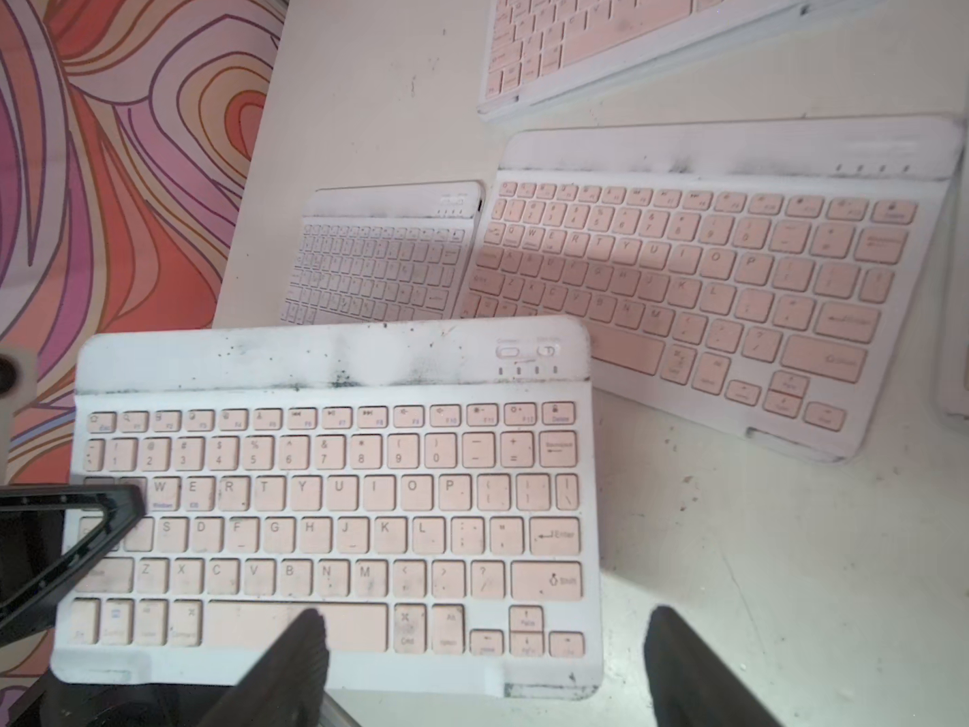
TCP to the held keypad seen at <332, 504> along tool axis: 95 mm.
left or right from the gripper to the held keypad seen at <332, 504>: Left.
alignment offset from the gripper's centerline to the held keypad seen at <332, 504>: Left by 69 mm and down by 52 mm.
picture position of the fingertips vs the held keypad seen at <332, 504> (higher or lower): Lower.
